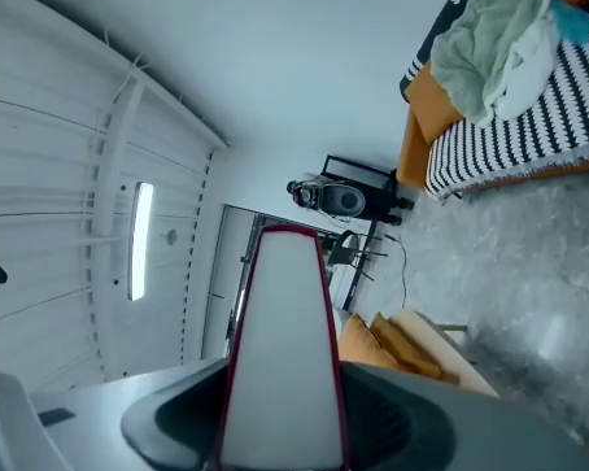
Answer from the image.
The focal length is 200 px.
**Question:** Please determine whether the point at x=287, y=107 is closer to the camera than the point at x=424, y=306.
**Answer:** No.

**Question:** depth check: the point at x=143, y=344 vs the point at x=210, y=350, which is farther
**Answer:** The point at x=210, y=350.

**Question:** Does the point at x=445, y=149 lie farther from the camera than the point at x=121, y=160?
**Answer:** No.

